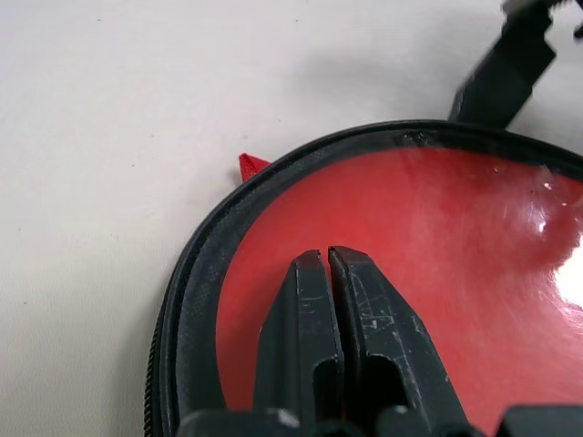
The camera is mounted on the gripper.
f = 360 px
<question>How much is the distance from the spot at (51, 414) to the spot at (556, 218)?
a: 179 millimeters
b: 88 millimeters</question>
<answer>a: 179 millimeters</answer>
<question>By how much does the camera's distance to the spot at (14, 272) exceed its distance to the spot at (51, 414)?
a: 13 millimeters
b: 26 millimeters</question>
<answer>b: 26 millimeters</answer>
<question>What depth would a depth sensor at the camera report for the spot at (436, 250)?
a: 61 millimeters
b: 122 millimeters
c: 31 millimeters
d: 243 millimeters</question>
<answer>b: 122 millimeters</answer>
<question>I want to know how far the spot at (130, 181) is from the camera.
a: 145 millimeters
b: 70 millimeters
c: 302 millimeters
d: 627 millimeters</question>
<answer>a: 145 millimeters</answer>
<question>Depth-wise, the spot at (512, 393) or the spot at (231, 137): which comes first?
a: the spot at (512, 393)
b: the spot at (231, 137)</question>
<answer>a: the spot at (512, 393)</answer>
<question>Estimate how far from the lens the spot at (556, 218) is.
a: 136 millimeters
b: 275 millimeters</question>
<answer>a: 136 millimeters</answer>
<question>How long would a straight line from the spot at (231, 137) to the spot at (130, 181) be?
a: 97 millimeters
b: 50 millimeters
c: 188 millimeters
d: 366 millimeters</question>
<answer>b: 50 millimeters</answer>
